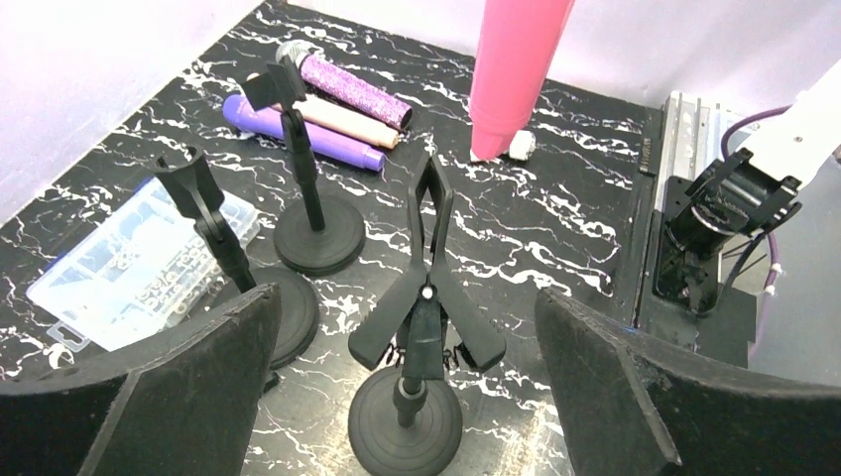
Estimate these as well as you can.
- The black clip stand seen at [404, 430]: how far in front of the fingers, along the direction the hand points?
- 0.037 m from the fingertips.
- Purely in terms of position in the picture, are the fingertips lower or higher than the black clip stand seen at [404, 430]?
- In the picture, the fingertips appear higher than the black clip stand seen at [404, 430].
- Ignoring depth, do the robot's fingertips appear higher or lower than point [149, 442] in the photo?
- The robot's fingertips are higher in the photo.
